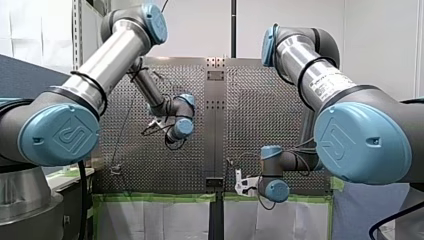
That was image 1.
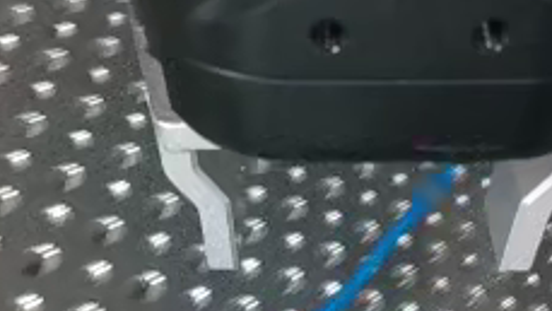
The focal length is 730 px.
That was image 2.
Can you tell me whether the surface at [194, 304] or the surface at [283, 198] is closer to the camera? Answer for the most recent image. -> The surface at [194, 304]
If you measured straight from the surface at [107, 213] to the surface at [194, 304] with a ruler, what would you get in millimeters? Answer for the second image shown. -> 36 mm
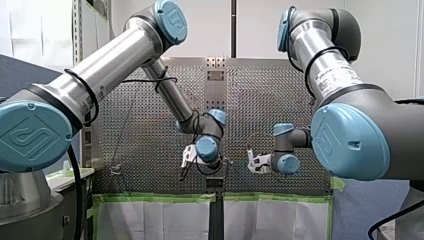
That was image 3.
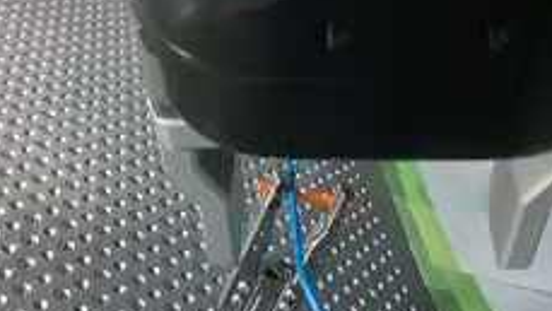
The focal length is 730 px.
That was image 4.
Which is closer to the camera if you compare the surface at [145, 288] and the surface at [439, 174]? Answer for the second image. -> The surface at [145, 288]
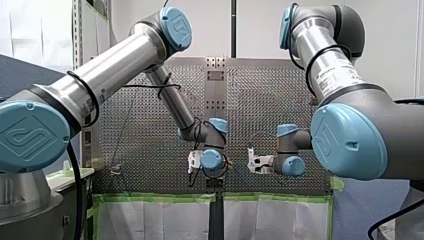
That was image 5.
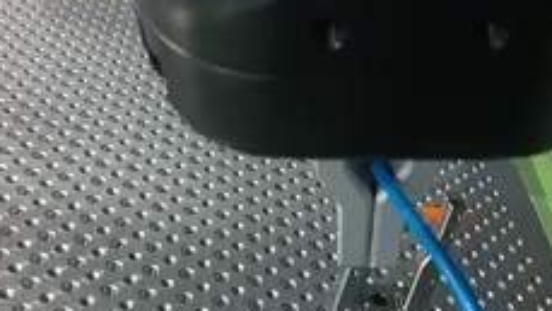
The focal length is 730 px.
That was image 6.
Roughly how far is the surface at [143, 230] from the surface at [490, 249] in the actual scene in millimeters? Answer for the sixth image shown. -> 233 mm
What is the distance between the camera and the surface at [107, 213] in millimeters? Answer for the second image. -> 210 mm
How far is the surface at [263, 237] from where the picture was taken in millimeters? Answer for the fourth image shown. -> 260 mm
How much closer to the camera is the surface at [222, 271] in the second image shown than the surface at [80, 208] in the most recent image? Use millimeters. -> 237 mm
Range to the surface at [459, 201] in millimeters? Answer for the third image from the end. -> 662 mm
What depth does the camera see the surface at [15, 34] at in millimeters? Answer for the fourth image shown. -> 618 mm
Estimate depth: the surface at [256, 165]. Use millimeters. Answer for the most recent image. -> 528 mm
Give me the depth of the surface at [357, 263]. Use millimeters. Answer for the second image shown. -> 237 mm
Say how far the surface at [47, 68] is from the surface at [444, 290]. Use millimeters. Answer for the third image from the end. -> 350 mm
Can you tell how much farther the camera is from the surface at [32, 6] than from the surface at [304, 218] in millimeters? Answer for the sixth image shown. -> 196 mm
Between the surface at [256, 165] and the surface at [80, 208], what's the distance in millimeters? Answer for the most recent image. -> 132 mm
